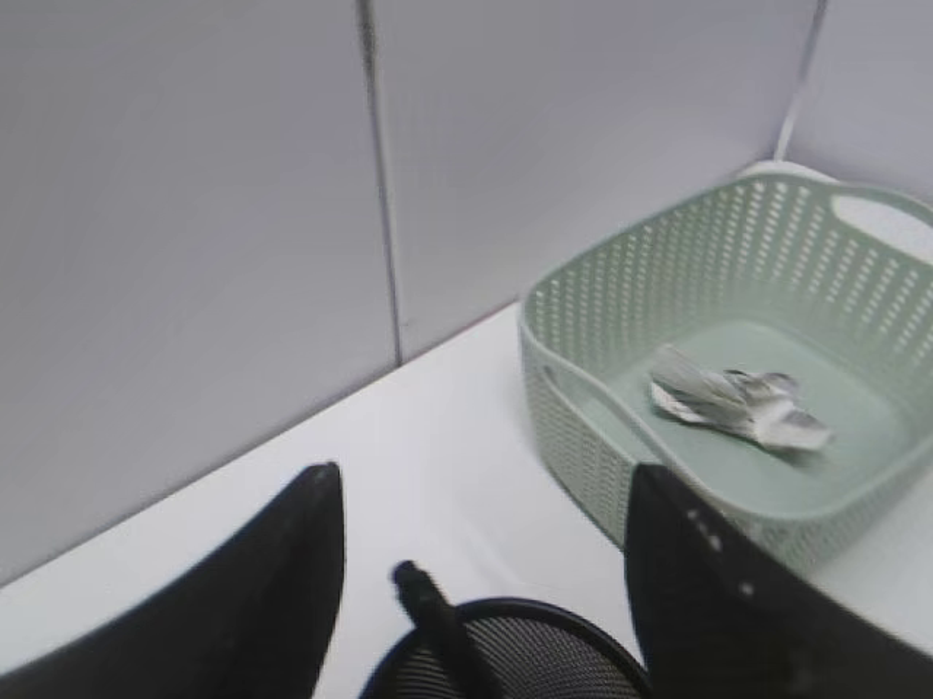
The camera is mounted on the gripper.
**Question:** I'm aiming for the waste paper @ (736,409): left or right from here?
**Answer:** right

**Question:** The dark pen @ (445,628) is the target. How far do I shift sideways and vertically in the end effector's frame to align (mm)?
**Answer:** left 8 mm; down 77 mm

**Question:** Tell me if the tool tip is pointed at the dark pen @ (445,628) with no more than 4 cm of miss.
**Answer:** nope

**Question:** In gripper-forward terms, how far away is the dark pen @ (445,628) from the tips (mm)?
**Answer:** 54 mm

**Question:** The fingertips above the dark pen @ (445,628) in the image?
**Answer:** yep

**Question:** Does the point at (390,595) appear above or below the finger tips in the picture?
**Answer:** below

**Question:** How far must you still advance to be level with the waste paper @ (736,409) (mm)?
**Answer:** 224 mm

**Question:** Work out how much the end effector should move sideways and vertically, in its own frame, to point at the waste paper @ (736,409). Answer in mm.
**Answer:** right 133 mm; down 99 mm

